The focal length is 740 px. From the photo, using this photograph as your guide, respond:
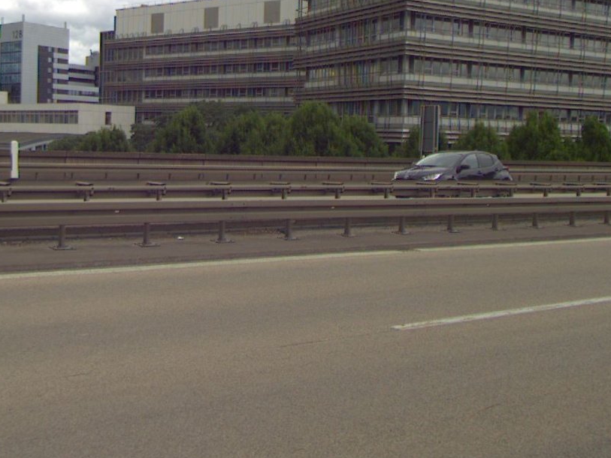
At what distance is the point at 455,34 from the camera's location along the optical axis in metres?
82.0

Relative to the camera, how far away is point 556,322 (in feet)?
23.8

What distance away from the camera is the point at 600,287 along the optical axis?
30.4ft

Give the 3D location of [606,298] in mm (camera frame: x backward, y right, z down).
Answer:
(-8563, 3026, 659)

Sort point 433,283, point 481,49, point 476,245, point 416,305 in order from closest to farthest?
point 416,305 → point 433,283 → point 476,245 → point 481,49

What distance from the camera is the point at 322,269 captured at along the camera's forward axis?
932 centimetres

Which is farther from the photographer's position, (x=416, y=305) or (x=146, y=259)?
(x=146, y=259)

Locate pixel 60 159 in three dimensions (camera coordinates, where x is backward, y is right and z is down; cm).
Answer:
(-2409, -829, -220)

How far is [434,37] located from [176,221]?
238 feet

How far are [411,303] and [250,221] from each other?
5488mm

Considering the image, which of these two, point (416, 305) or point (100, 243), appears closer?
point (416, 305)

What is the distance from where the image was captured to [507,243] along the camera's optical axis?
43.1ft

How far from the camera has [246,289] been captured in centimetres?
778

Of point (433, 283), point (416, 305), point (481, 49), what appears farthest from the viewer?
point (481, 49)

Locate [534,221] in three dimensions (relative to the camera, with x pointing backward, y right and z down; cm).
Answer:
(-1664, 460, -21)

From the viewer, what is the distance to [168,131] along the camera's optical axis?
2229 inches

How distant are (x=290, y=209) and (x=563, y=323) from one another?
5.44m

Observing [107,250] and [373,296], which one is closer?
[373,296]

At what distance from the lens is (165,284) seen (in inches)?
304

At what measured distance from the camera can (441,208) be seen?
1506 cm

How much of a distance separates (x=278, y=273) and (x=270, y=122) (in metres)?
40.7

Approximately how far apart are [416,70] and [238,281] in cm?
7374

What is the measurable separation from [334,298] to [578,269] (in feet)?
14.2
